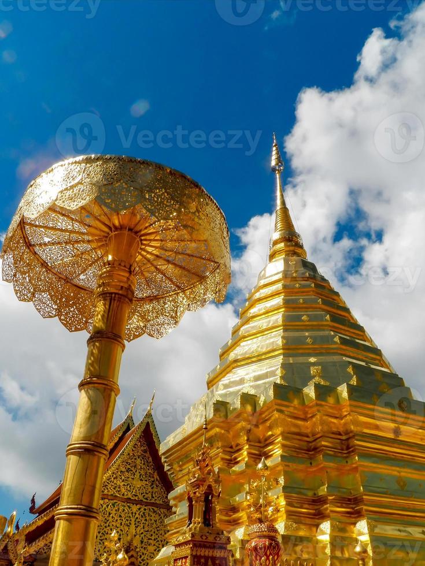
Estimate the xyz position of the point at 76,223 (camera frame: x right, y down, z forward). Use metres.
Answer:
(-1.50, -0.66, 5.39)

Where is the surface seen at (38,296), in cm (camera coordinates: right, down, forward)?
(-212, 17, 598)

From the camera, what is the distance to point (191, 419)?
8.70 meters

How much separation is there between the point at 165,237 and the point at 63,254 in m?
1.32

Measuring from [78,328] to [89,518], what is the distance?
10.3 feet

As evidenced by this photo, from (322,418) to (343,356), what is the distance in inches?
77.4

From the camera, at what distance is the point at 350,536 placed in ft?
20.1

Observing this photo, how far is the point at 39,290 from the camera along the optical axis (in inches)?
234

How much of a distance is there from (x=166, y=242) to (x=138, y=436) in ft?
18.0

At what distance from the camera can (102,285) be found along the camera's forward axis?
14.2ft

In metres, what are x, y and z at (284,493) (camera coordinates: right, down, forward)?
(0.94, 2.77, 6.44)

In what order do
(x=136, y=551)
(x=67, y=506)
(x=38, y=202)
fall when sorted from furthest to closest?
(x=136, y=551) → (x=38, y=202) → (x=67, y=506)

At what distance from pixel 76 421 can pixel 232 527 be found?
404cm

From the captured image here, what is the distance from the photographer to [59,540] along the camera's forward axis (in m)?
3.17

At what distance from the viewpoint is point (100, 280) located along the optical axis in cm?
436

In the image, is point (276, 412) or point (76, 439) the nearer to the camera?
point (76, 439)

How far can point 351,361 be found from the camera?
8.27 m

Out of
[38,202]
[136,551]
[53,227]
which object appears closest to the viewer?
[38,202]

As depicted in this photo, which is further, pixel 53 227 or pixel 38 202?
pixel 53 227

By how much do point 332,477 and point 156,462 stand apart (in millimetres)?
3992

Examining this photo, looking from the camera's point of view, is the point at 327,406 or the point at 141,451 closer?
the point at 327,406

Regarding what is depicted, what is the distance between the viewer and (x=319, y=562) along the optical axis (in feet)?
19.2

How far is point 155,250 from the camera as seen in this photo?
18.3 ft
